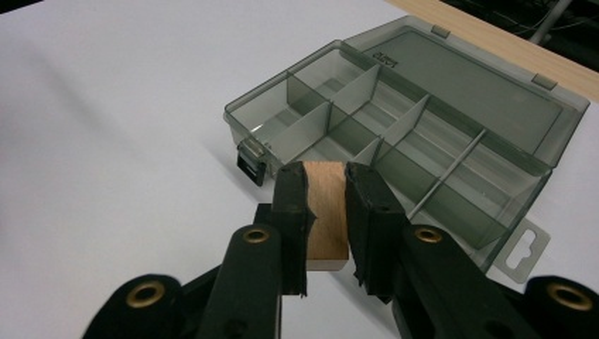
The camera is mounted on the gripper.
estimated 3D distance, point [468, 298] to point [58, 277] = 238 mm.
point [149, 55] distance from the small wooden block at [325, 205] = 308 mm.
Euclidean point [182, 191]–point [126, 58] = 181 mm.
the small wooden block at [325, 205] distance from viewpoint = 95 mm.
